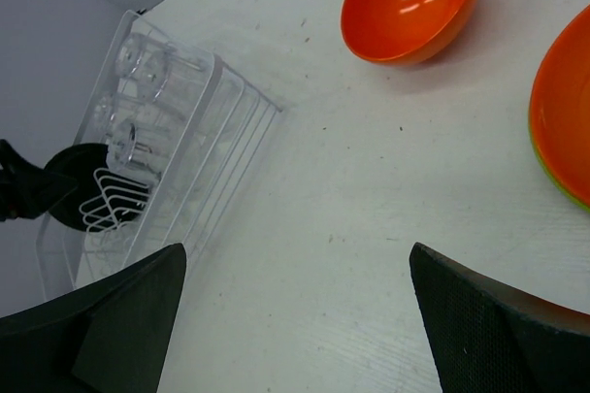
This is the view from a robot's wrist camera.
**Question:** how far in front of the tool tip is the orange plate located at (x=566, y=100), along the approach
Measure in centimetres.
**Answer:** 10.6 cm forward.

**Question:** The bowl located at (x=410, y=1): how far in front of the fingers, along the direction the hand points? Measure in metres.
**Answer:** About 0.243 m, forward only.

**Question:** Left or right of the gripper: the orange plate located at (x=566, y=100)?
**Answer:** Easy: right.

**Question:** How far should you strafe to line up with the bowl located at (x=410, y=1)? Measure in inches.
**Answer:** My estimate is 3.7 in right.

